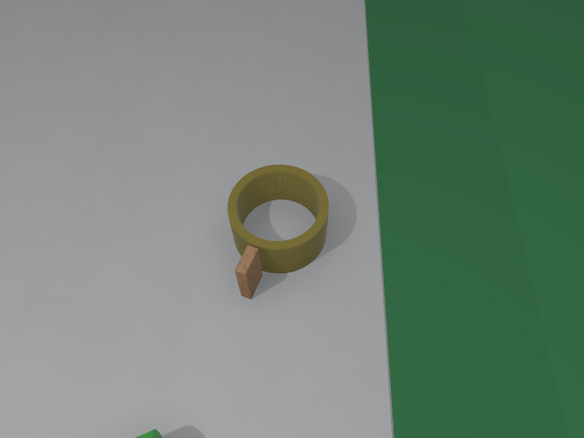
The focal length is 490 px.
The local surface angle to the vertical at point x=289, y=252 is 0°.
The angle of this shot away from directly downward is 32°.
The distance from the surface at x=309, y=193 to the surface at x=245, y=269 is 11.0cm.
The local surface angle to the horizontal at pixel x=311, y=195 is 90°.
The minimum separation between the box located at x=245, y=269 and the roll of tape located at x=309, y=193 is 0.4cm.
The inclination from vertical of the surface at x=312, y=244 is 0°.
